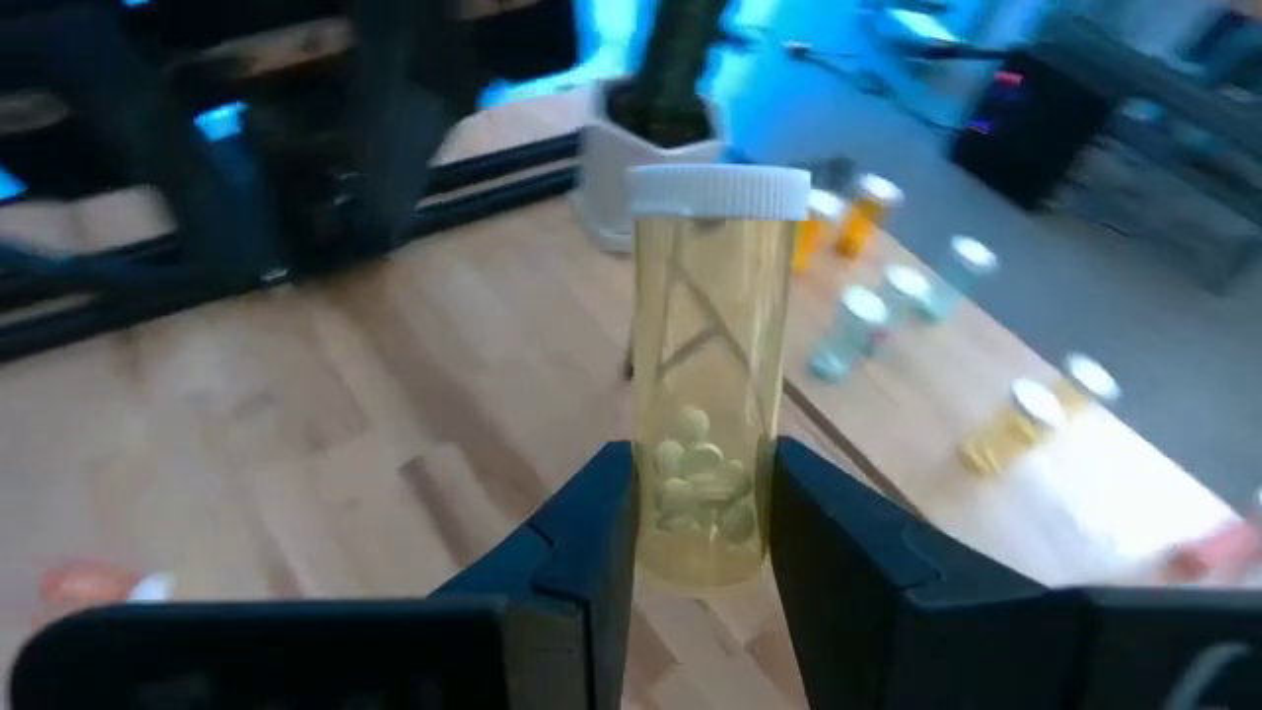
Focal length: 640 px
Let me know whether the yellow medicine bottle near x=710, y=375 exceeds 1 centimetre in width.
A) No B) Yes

B

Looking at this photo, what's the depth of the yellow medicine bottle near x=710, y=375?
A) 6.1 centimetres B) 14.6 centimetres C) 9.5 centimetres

C

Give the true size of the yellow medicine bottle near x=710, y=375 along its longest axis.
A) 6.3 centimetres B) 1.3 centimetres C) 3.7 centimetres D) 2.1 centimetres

A

